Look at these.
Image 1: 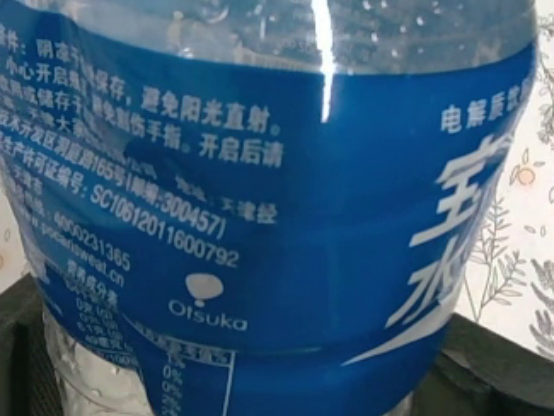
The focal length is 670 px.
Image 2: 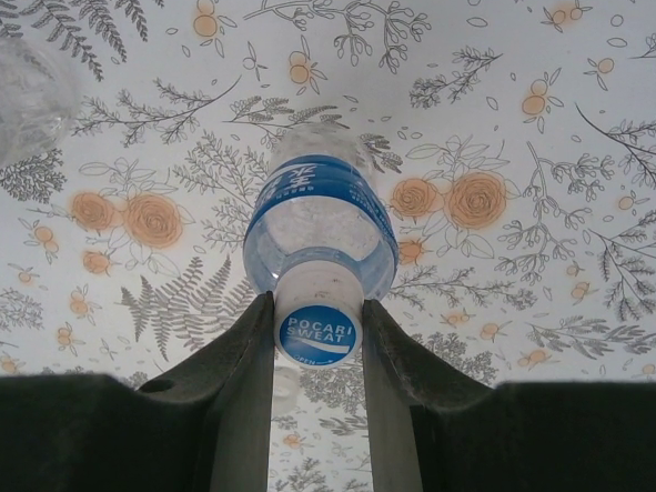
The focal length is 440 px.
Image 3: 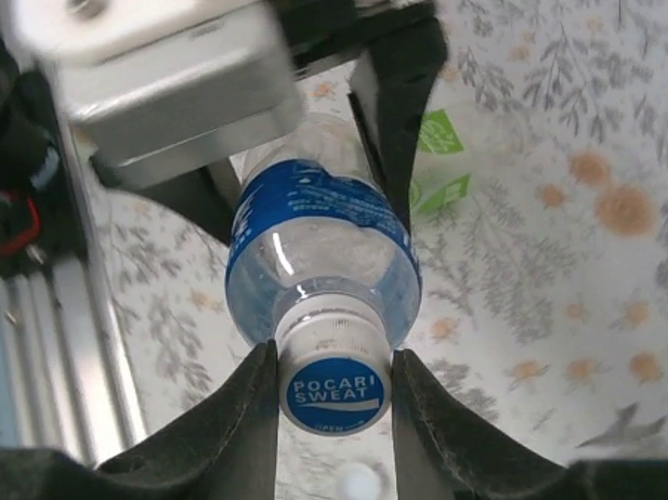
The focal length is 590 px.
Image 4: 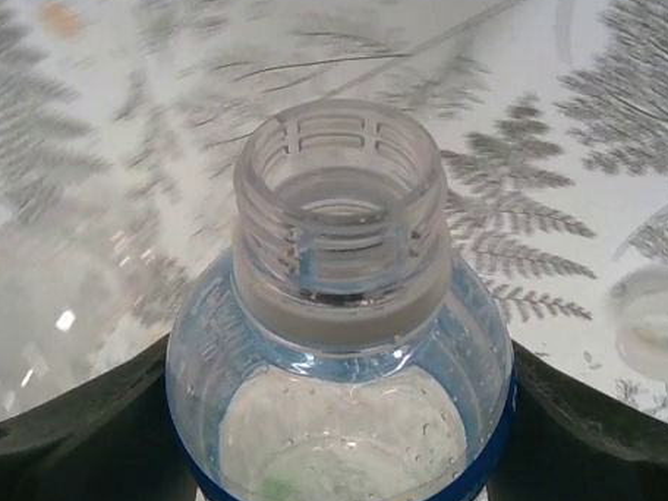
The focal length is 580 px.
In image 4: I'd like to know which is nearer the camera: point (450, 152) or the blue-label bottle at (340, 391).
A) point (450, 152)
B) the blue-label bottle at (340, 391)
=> B) the blue-label bottle at (340, 391)
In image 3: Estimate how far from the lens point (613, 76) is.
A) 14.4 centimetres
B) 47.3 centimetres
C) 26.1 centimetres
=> B) 47.3 centimetres
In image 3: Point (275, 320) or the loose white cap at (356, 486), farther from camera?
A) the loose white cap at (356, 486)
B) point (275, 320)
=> A) the loose white cap at (356, 486)
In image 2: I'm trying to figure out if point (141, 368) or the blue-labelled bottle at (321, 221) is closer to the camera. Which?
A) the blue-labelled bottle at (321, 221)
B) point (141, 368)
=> A) the blue-labelled bottle at (321, 221)
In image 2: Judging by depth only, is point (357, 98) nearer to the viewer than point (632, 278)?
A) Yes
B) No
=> A) Yes
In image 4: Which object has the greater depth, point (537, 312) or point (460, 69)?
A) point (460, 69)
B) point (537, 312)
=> B) point (537, 312)
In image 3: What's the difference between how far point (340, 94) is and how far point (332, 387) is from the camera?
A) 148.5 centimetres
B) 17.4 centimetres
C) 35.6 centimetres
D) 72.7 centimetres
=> C) 35.6 centimetres
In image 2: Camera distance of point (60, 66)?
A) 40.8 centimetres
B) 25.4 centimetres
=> B) 25.4 centimetres
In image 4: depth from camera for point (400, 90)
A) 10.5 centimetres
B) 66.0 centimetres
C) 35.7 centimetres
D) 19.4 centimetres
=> D) 19.4 centimetres
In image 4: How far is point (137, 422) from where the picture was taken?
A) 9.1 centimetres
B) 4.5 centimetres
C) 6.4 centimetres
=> A) 9.1 centimetres
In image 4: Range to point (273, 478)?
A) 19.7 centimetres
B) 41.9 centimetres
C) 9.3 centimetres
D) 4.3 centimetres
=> C) 9.3 centimetres
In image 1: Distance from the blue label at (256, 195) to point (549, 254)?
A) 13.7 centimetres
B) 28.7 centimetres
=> B) 28.7 centimetres
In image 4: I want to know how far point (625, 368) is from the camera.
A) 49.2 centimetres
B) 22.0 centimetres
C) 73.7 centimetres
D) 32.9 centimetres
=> B) 22.0 centimetres
